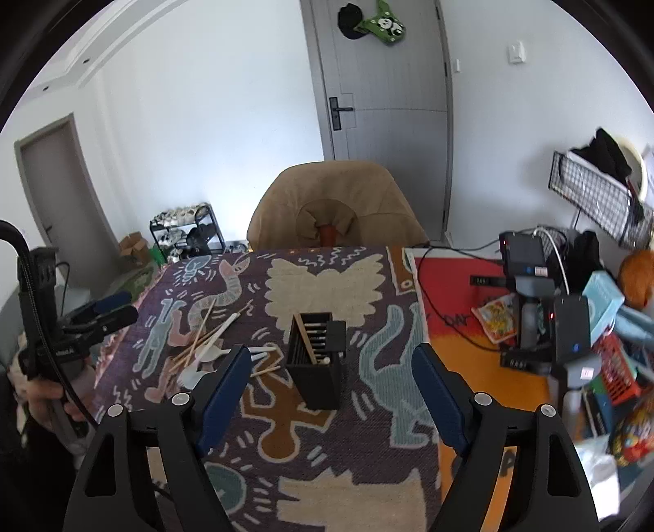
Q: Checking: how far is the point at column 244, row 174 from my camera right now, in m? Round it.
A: 1.7 meters.
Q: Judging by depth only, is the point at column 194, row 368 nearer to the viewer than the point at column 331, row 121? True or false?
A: True.
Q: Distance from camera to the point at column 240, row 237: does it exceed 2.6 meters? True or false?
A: False.
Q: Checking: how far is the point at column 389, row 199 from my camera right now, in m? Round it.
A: 0.6 meters.
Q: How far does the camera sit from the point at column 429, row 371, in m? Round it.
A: 0.1 meters.
